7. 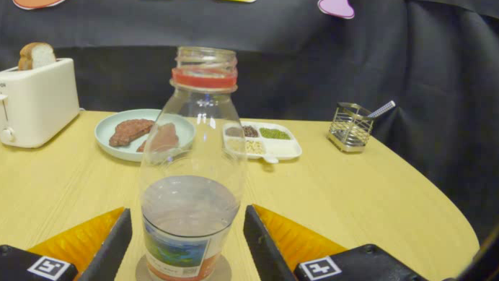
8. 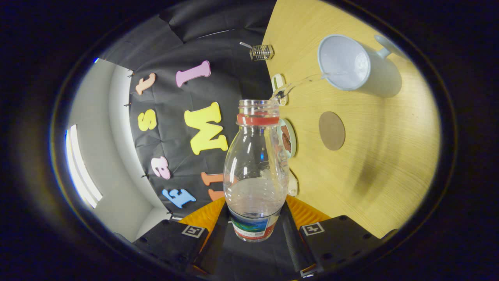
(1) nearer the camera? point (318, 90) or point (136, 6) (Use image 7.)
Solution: point (136, 6)
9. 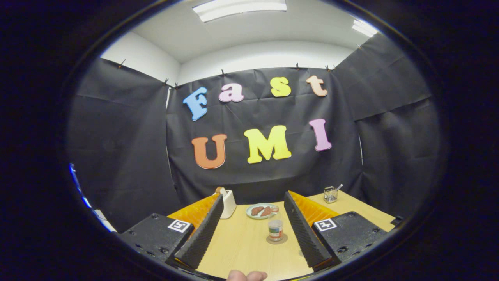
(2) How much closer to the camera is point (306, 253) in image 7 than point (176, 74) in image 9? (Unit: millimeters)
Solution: 1470
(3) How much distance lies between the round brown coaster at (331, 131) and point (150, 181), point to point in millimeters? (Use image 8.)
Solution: 1595
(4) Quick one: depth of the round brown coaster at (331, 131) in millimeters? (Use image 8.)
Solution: 291
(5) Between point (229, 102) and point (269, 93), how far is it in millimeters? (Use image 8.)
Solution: 261
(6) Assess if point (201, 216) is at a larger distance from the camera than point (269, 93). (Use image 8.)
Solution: no
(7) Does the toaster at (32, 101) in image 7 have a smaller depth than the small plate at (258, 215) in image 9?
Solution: yes
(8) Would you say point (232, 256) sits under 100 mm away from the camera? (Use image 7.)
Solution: no
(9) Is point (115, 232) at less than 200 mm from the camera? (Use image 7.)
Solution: yes
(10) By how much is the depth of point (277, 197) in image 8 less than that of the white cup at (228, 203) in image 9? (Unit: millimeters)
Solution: 599
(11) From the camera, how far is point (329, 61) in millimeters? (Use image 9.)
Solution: 1219
